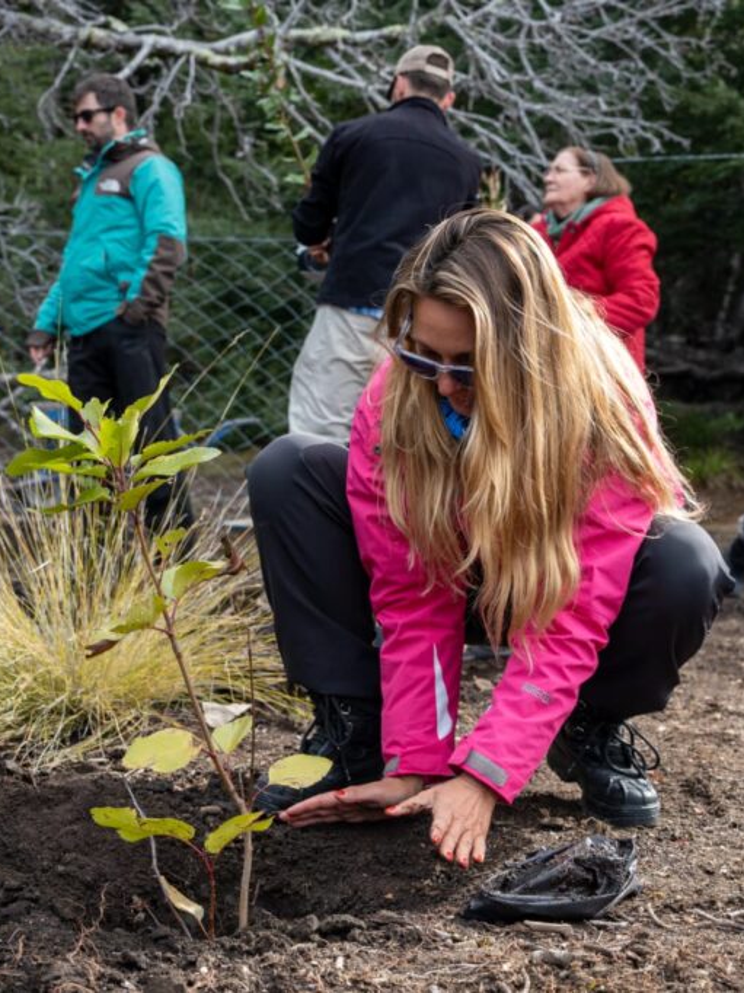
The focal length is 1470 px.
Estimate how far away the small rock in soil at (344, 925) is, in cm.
221.7
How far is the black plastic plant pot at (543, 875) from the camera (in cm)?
232.4
